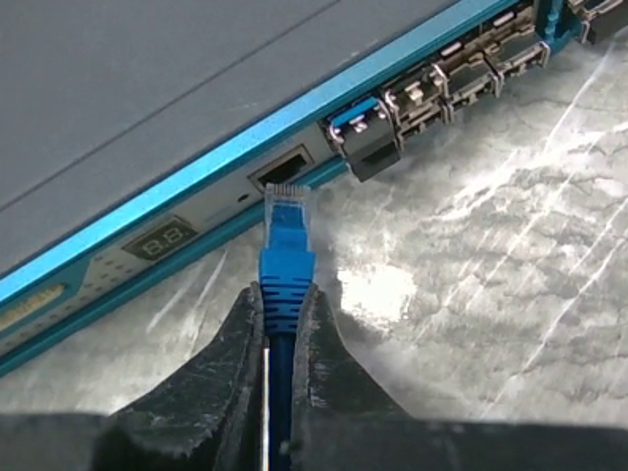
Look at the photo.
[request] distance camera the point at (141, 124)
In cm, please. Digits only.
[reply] 14.2
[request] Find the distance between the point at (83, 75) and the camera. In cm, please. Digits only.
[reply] 14.9
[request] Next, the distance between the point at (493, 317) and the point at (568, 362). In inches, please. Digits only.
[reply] 0.8
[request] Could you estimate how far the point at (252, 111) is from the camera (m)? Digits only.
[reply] 0.136
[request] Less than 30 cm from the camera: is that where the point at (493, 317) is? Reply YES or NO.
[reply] YES
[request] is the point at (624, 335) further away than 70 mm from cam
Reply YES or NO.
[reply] YES
